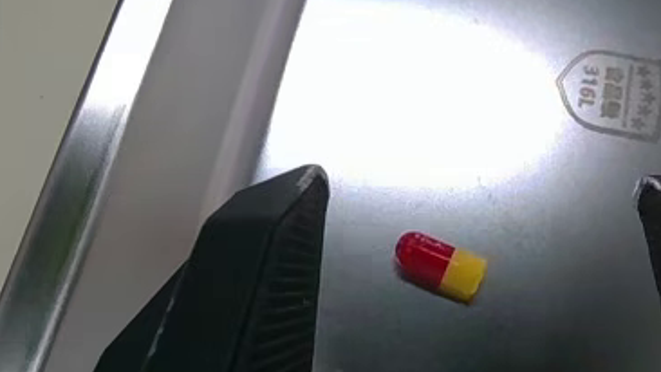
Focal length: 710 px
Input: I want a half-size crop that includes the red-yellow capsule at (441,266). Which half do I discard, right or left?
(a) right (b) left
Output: (b) left
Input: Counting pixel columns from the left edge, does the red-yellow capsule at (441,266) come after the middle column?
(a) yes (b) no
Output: (a) yes
